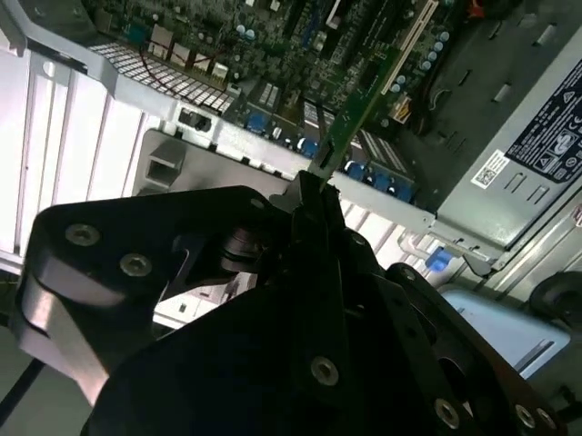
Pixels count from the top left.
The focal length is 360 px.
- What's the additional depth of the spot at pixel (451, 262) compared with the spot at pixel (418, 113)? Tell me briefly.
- I'd say 0.163 m.
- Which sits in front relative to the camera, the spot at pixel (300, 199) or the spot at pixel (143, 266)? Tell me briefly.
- That would be the spot at pixel (143, 266).
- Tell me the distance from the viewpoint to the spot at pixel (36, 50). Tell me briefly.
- Roughly 0.218 m from the viewpoint.
